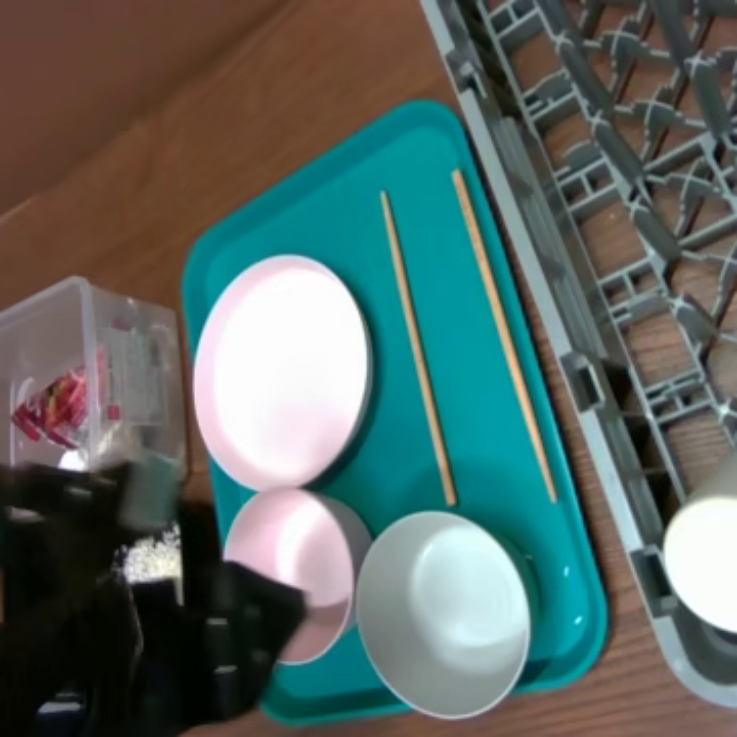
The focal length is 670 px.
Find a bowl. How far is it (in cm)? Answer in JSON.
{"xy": [445, 617], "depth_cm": 44.2}
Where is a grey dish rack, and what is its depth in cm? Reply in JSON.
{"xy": [705, 234], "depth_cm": 37.4}
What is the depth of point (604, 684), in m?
0.387
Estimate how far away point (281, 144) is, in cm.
57.6
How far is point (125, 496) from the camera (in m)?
0.314
